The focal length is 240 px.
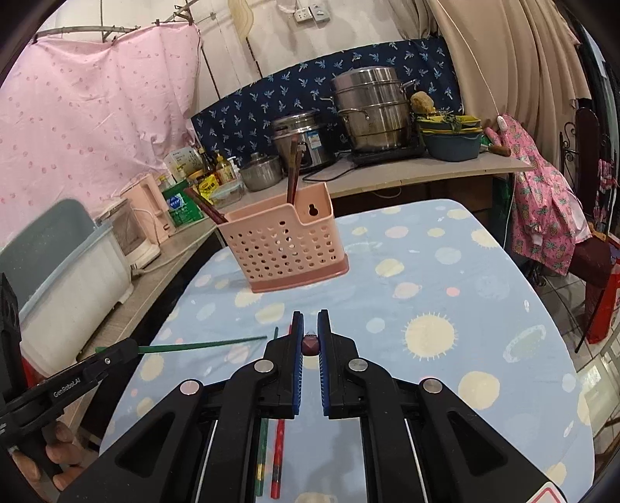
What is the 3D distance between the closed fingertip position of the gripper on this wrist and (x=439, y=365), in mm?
182

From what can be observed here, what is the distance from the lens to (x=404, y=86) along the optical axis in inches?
27.77

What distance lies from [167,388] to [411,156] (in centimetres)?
97.8

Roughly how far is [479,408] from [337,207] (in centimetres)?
66.8

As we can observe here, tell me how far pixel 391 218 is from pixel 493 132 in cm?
86.0

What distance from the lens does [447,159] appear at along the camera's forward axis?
0.676 meters

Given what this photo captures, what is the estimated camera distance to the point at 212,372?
307 mm

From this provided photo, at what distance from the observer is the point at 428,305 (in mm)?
290

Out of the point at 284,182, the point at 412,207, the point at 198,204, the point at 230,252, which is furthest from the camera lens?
the point at 284,182

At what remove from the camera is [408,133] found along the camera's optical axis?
0.774 m

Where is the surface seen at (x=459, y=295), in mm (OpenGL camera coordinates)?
(203, -48, -283)

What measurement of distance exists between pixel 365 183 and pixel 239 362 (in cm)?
58.1

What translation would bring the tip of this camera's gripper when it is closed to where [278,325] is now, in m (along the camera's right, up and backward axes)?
(-0.052, -0.063, -0.223)

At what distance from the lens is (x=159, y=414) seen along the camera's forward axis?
48mm

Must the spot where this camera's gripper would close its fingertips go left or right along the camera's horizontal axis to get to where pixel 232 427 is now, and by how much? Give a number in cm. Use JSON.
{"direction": "left", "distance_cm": 2.1}

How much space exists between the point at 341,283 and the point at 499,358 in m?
0.264

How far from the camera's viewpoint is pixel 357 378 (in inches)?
2.80

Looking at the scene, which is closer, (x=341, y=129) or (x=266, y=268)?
(x=266, y=268)

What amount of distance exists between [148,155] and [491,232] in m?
1.585

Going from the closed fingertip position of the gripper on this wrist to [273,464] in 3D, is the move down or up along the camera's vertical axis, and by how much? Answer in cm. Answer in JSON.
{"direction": "down", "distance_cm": 17.2}

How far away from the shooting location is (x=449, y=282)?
308 millimetres

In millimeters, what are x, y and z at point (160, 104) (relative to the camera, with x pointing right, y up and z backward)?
(-766, 788, -841)

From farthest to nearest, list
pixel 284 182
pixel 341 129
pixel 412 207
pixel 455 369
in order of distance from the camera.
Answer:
pixel 341 129 → pixel 284 182 → pixel 412 207 → pixel 455 369

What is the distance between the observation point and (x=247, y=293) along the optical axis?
45.2 centimetres

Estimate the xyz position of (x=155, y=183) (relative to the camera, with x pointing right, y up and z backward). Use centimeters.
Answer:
(-53.6, 26.2, -66.6)

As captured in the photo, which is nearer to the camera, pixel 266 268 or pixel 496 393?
pixel 496 393
